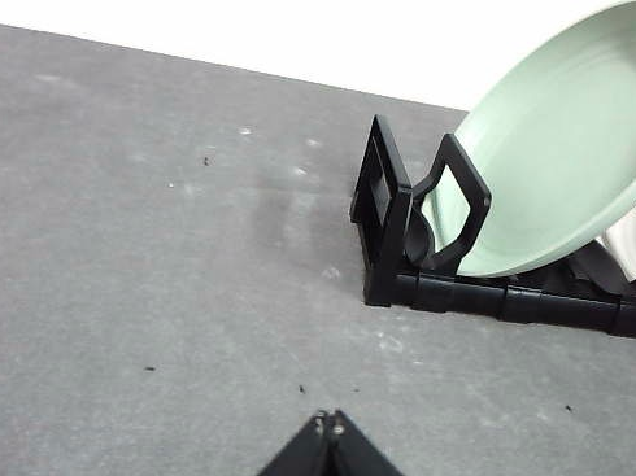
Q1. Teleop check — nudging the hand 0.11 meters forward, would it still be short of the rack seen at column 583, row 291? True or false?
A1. True

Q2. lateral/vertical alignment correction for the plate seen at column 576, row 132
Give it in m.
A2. Right by 0.156 meters / up by 0.047 meters

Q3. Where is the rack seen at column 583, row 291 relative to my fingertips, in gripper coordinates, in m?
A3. Right by 0.167 meters / down by 0.052 meters / forward by 0.255 meters

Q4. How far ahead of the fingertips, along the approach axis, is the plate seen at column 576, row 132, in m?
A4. 0.275 meters

